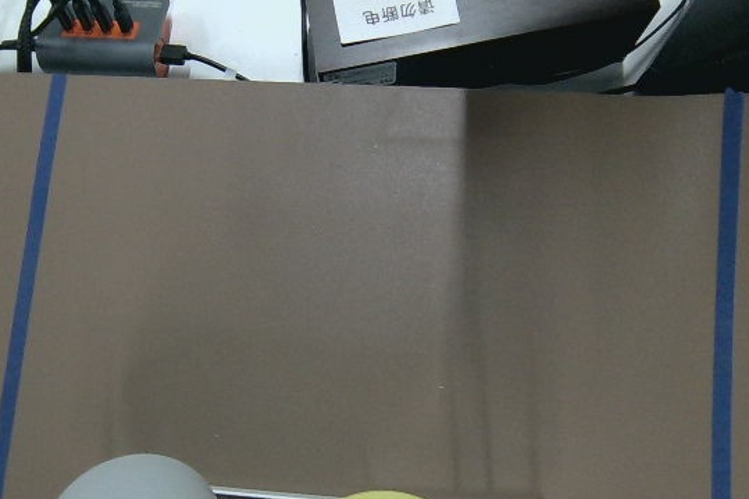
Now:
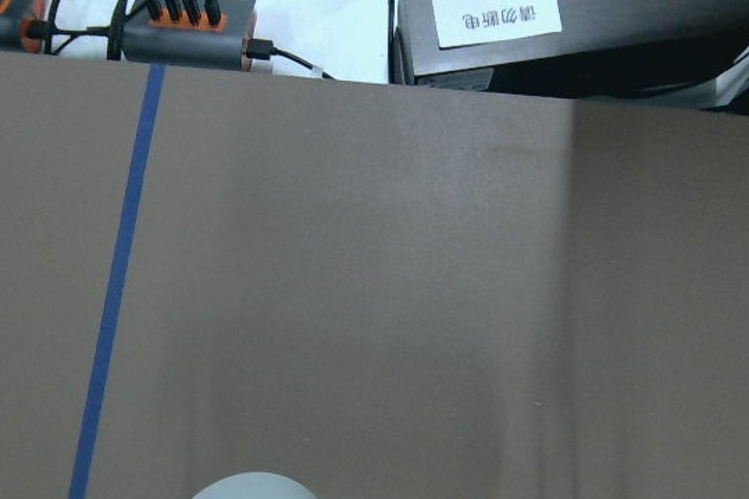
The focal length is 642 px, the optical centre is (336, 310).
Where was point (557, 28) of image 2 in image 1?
[455, 20]
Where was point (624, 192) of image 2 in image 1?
[519, 175]
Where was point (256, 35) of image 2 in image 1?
[171, 41]
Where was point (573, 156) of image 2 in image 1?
[469, 143]
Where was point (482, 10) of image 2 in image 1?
[382, 6]
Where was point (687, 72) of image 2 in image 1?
[588, 56]
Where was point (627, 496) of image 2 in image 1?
[535, 470]
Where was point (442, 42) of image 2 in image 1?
[343, 39]
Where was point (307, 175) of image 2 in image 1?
[213, 176]
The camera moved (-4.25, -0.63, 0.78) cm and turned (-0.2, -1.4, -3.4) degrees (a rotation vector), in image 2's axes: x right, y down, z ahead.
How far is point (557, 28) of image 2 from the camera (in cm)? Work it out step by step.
Same point in image 1: (455, 20)
Lens distortion: small
Corrected for the turn = (455, 20) rotated by (0.2, 1.4, 3.4) degrees = (489, 24)
Shift in x = 489 - 557 = -68 px
Pixels from centre = 489 - 336 = 153 px
Depth = (focal length * move right - pixels from centre * move ahead) / shift = (642 * (-4.25) - 153 * 0.78) / (-68) = (-2728.5 - 119.34) / (-68) = -2847.84 / (-68) = 41.9 cm
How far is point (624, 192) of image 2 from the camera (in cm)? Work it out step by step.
Same point in image 1: (519, 175)
Lens distortion: small
Corrected for the turn = (519, 175) rotated by (0.2, 1.4, 3.4) degrees = (544, 183)
Shift in x = 544 - 624 = -80 px
Pixels from centre = 544 - 336 = 208 px
Depth = (focal length * move right - pixels from centre * move ahead) / shift = (642 * (-4.25) - 208 * 0.78) / (-80) = (-2728.5 - 162.24) / (-80) = -2890.74 / (-80) = 36.1 cm
